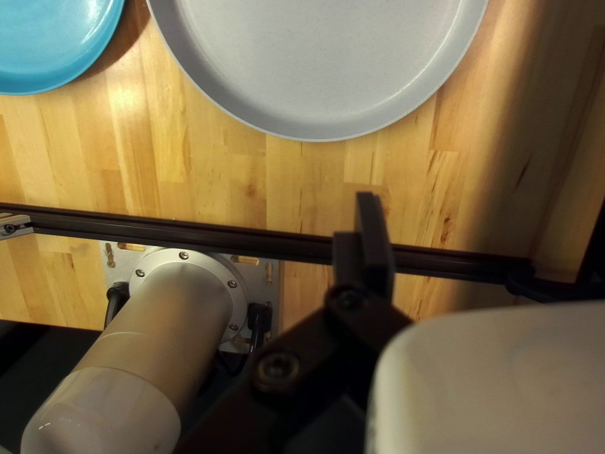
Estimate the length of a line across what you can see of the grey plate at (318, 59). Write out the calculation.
True size ≈ 21.4 cm
Edges: (179, 63), (457, 63)
Apparent size = 457 - 179 = 278 px
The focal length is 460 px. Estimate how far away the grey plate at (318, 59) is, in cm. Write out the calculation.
Distance from the camera = focal length · true size / apparent size = 460 · 21.4 / 278 = 35.4 cm
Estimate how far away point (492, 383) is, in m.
0.067
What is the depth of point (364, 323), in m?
0.096
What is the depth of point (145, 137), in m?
0.418
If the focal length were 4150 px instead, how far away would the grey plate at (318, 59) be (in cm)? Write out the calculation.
Distance from the camera = focal length · true size / apparent size = 4150 · 21.4 / 278 = 319.5 cm
